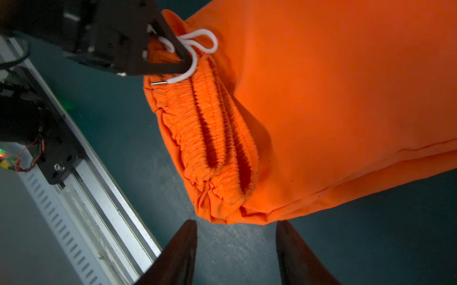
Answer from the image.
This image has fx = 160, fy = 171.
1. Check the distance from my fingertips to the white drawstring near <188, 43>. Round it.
17cm.
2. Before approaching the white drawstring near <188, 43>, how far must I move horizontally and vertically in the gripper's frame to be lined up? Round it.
5cm left, 10cm up.
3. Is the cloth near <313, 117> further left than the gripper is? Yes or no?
No.
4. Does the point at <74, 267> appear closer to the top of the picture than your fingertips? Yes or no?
No.
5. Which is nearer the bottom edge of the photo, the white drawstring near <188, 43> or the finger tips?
The finger tips.
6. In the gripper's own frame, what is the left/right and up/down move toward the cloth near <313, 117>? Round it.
9cm right, 3cm up.
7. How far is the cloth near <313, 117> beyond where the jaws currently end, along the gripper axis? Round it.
11cm.
